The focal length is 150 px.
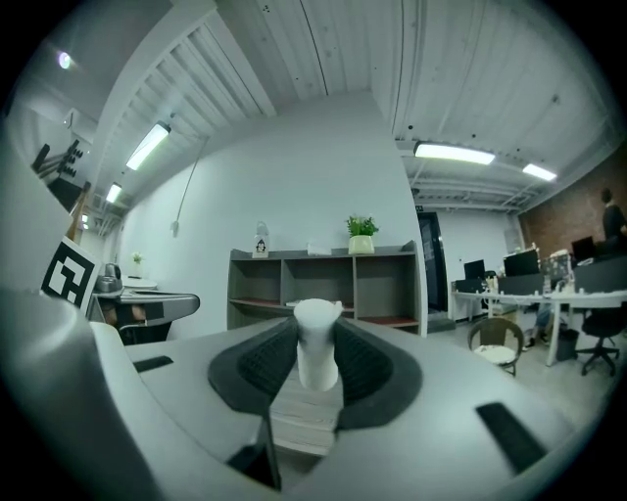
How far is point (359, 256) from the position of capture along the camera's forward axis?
1.862ft

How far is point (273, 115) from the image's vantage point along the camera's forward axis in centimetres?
113.1

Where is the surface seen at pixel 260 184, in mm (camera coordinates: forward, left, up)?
(929, 375, 438)

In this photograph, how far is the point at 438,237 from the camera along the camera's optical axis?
2.839 m

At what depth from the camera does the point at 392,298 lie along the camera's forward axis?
60.6 cm

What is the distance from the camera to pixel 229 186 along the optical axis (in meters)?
1.011

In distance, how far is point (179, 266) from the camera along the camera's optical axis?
99.3 cm

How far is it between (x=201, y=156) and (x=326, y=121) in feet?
4.844

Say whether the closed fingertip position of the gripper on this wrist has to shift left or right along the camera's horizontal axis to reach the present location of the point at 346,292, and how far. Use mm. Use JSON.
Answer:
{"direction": "right", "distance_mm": 153}

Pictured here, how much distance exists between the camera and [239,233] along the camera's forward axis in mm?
883

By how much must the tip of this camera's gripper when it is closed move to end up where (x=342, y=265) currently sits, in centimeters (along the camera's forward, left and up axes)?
(58.3, -13.7, -3.0)

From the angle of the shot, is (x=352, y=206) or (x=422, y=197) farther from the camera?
(x=422, y=197)

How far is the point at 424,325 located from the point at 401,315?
13.1 cm

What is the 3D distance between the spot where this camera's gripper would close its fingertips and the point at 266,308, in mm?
717

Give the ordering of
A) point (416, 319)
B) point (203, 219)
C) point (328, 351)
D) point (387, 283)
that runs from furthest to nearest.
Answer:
1. point (203, 219)
2. point (387, 283)
3. point (416, 319)
4. point (328, 351)

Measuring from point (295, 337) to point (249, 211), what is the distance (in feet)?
3.115

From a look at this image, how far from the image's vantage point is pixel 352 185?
76.9 cm

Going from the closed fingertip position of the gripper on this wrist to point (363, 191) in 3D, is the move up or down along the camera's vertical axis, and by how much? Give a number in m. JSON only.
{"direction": "up", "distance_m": 0.362}

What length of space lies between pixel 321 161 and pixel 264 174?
0.412 m

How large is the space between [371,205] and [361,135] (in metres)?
0.564

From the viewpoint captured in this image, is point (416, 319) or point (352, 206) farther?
point (352, 206)

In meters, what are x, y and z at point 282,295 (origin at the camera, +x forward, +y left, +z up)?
(0.604, 0.137, -0.200)

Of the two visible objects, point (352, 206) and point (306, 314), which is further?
point (352, 206)

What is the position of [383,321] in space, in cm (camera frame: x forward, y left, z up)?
(52.9, -27.7, -29.6)

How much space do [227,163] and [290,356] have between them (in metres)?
1.512

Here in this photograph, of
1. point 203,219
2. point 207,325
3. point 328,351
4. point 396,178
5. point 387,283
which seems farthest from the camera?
point 203,219

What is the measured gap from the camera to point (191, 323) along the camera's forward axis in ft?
2.800
